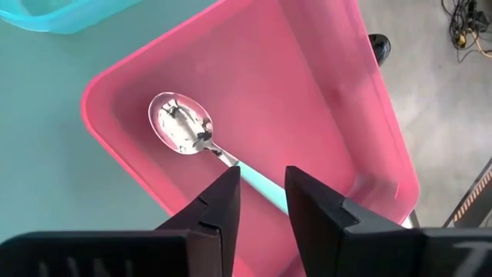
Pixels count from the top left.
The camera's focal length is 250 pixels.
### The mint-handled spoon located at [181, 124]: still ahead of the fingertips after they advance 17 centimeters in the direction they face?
no

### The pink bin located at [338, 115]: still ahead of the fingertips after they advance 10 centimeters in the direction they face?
yes

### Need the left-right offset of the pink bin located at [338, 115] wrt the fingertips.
With respect to the gripper tips, the lateral displacement of the pink bin located at [338, 115] is 8.9 centimeters right.

